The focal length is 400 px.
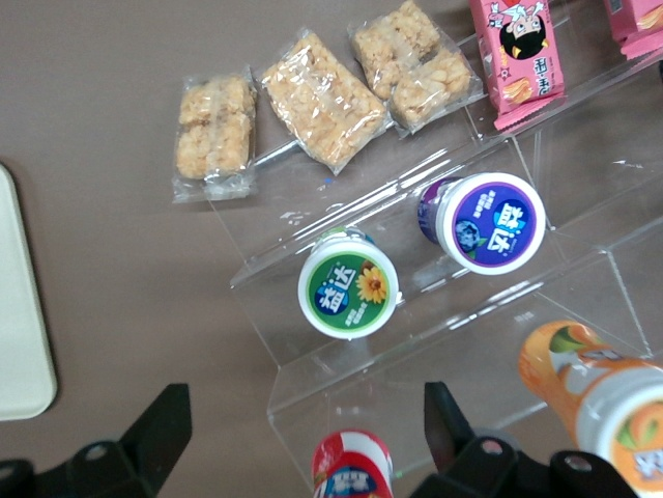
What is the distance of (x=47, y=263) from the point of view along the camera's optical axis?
0.391 meters

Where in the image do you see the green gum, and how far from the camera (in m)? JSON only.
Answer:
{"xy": [348, 289], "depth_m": 0.216}

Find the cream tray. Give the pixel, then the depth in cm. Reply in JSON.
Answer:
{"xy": [21, 332], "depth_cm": 40.0}

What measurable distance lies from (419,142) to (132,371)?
365 mm

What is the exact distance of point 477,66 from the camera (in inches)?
13.64

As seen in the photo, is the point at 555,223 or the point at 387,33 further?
the point at 555,223

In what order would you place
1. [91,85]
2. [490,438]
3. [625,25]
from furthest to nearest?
[91,85] > [625,25] > [490,438]

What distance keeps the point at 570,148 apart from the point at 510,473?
36.4cm

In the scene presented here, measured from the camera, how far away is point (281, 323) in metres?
0.390

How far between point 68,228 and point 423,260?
1.135 ft

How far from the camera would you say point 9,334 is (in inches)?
15.78

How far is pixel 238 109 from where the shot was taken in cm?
33.8

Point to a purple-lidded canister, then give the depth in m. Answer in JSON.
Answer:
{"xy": [489, 221], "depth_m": 0.209}

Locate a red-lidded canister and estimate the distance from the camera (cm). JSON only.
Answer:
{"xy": [352, 467], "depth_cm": 21.9}

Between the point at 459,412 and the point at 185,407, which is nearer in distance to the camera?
the point at 459,412

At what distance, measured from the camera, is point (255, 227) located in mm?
381

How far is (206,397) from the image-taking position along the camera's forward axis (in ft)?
1.343

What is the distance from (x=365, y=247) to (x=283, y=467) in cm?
31.8

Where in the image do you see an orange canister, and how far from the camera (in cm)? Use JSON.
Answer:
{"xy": [610, 400], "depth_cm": 16.5}

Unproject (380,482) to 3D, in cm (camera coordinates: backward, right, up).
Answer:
(-21.3, 2.4, -12.6)

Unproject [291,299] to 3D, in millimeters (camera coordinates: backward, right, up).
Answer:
(-383, -43, -48)

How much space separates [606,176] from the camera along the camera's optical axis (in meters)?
0.372
